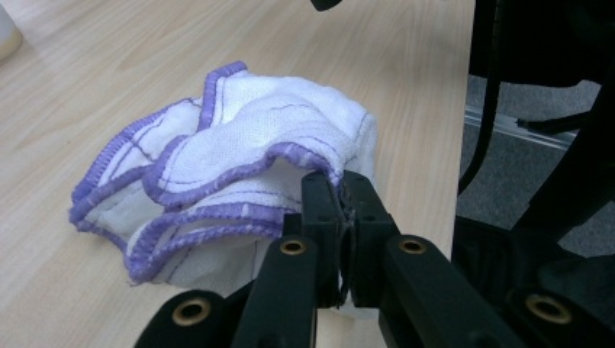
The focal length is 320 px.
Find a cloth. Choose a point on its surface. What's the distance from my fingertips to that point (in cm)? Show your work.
Where the fingertips would meet: pixel (334, 195), depth ≈ 11.4 cm
Cloth: pixel (186, 192), depth ≈ 11.6 cm
Forward = object depth − fingertip depth = 11.6 − 11.4 = 0.2 cm
Right of the fingertips ≈ -5.4 cm
Down from the fingertips ≈ -0.1 cm
Total distance = √(forward² + right² + down²) = √(0.2² + (-5.4)² + (-0.1)²) = 5.4 cm
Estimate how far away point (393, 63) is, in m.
0.27
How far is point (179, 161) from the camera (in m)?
0.12
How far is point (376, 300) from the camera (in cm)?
7.9
